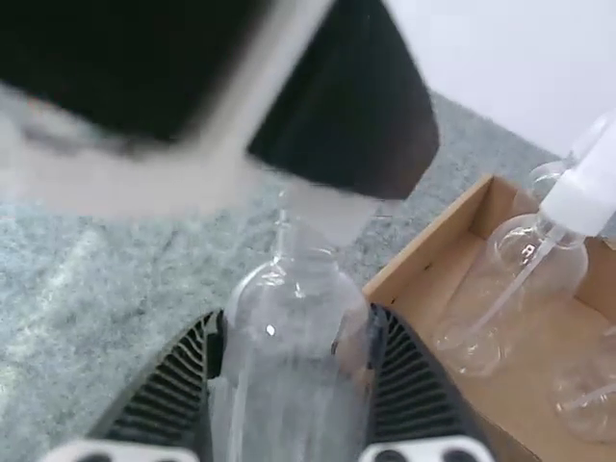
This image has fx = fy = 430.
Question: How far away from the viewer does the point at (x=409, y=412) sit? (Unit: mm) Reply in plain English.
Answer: The point at (x=409, y=412) has a depth from the camera of 84 mm.

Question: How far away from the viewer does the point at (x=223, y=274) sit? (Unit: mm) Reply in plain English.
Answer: The point at (x=223, y=274) has a depth from the camera of 255 mm.

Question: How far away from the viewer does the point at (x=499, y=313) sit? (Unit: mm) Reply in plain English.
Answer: The point at (x=499, y=313) has a depth from the camera of 196 mm.

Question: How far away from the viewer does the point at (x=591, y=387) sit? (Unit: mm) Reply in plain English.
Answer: The point at (x=591, y=387) has a depth from the camera of 243 mm.

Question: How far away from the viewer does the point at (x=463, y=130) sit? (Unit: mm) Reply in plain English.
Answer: The point at (x=463, y=130) has a depth from the camera of 404 mm.

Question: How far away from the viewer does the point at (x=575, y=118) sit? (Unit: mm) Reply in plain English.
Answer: The point at (x=575, y=118) has a depth from the camera of 380 mm.

